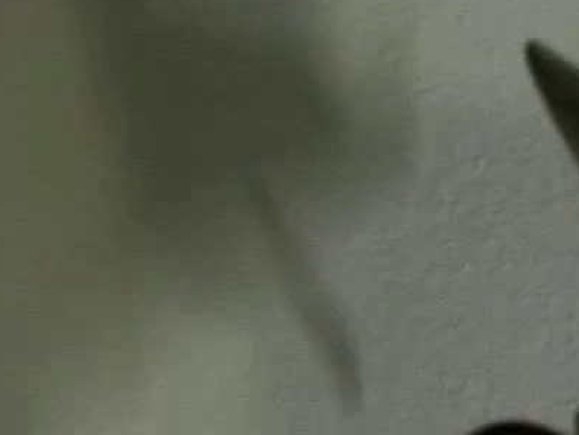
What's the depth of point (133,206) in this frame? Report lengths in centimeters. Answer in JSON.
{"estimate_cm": 63.3}
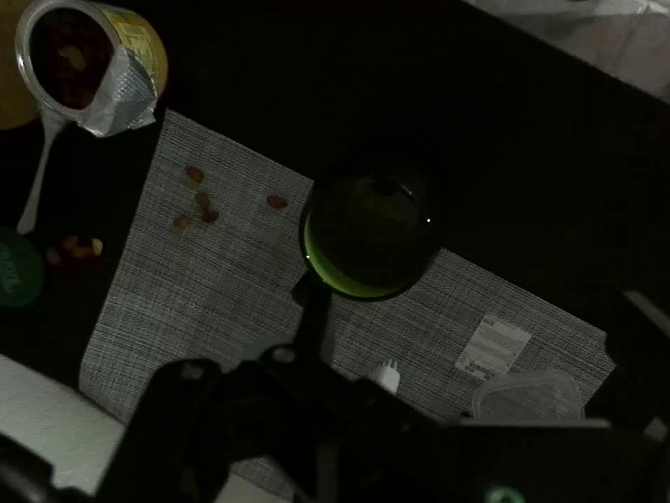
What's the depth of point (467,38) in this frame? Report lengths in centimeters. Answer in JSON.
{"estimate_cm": 37.7}
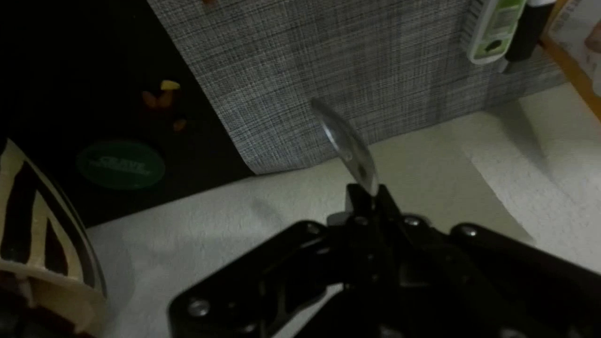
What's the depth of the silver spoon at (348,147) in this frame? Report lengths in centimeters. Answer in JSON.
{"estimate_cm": 16.4}
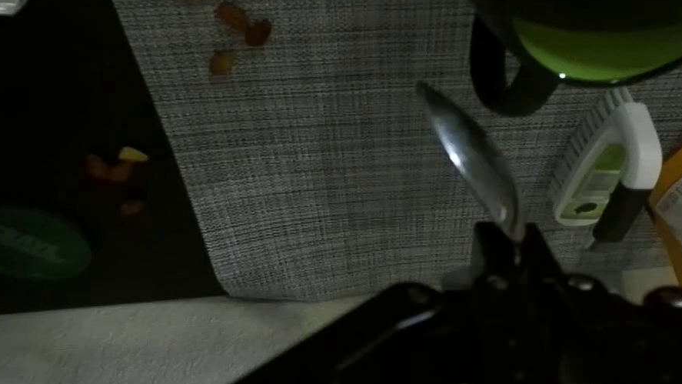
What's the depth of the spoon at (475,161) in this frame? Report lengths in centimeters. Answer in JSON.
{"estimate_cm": 16.1}
